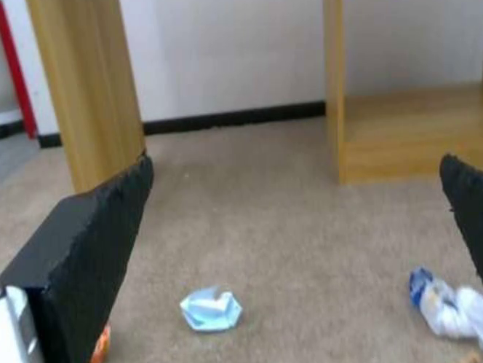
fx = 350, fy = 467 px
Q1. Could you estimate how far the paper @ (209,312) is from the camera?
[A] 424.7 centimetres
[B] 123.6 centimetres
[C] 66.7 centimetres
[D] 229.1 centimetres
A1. C

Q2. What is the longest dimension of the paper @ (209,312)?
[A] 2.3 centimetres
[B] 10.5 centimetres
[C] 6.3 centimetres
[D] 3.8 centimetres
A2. B

